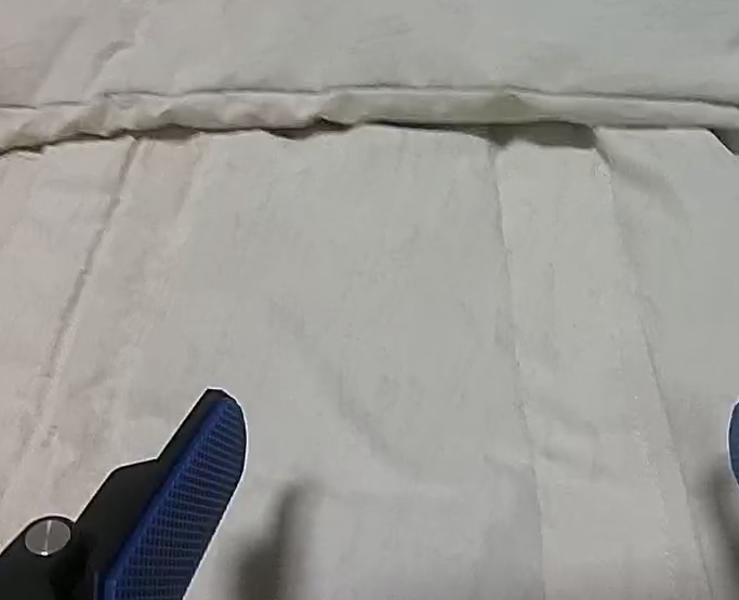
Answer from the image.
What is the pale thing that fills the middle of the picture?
off-white fabric with seams
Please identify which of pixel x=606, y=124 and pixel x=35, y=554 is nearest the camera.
pixel x=35, y=554
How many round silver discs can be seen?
There is one round silver disc.
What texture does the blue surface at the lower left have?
a fine grid of small bumps
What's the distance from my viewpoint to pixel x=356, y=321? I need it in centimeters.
18 centimeters
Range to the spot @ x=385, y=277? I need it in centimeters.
18 centimeters
